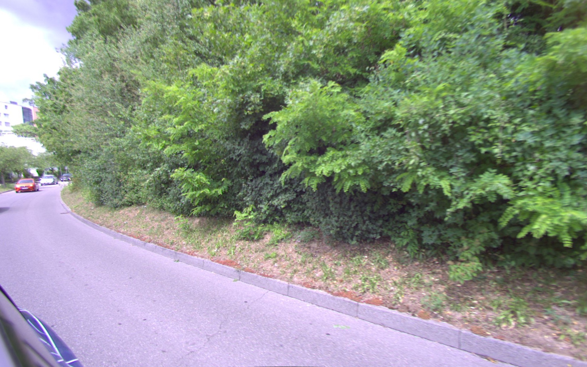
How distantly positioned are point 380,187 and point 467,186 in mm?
1111

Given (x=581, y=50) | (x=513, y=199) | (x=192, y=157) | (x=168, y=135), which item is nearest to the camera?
(x=581, y=50)

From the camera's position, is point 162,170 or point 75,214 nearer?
point 162,170

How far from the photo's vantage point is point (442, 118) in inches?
108

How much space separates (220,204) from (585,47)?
18.5 feet

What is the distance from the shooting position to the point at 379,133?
3.56 metres

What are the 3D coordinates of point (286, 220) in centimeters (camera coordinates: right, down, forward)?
(-5, 66, 547)

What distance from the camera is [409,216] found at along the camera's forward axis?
12.8 ft

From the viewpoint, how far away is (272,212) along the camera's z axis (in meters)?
5.51

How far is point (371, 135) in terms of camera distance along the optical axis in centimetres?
398

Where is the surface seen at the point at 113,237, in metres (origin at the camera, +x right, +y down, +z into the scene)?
(-4.75, 1.44, 8.26)

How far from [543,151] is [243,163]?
4140 mm

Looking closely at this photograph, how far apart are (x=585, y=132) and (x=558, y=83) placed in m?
0.63

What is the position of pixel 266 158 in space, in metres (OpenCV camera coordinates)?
(-0.40, -0.41, 5.45)

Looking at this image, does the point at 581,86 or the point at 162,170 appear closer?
the point at 581,86

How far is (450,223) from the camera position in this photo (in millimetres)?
3611

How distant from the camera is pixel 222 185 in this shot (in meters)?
6.33

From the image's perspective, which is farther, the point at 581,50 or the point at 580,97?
the point at 580,97

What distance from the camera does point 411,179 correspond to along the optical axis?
128 inches

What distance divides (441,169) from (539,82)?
96 cm

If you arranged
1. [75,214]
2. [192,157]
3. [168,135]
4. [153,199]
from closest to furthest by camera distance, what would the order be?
[192,157] → [168,135] → [153,199] → [75,214]

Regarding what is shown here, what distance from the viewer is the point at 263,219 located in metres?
5.72

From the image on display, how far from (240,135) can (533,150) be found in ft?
15.8
